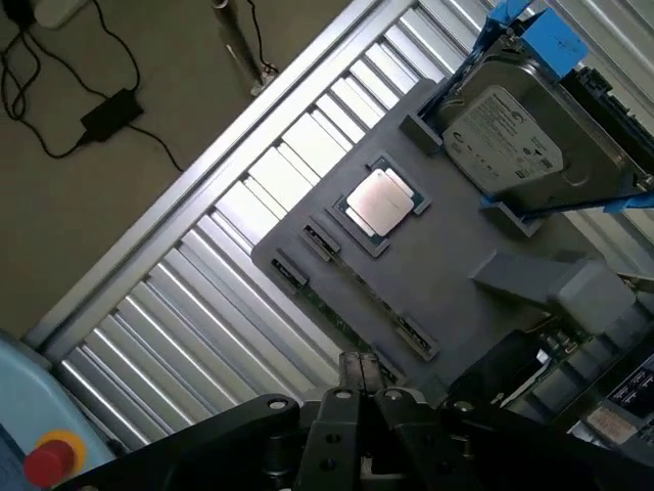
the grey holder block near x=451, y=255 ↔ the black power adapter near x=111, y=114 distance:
1.189 m.
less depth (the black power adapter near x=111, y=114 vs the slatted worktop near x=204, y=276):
The slatted worktop.
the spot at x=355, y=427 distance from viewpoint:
0.090 m.
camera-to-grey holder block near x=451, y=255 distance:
0.326 m.
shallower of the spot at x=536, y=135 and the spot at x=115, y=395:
The spot at x=536, y=135.
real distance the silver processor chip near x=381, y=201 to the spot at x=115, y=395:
0.279 m.
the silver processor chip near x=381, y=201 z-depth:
0.312 m.
